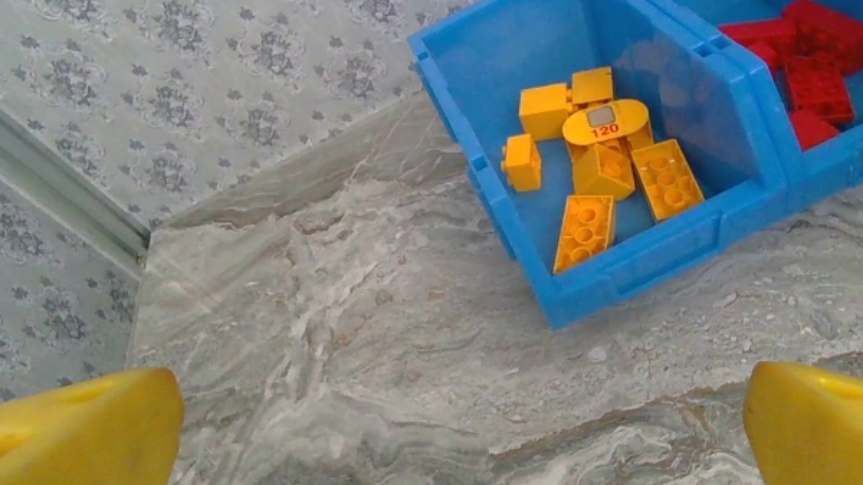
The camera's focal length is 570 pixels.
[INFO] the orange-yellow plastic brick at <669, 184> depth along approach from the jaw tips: 279mm
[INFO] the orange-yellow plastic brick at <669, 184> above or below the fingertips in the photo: Above
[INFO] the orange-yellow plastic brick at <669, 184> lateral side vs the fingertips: Right
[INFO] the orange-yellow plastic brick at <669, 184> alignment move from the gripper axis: Right: 144mm, down: 94mm
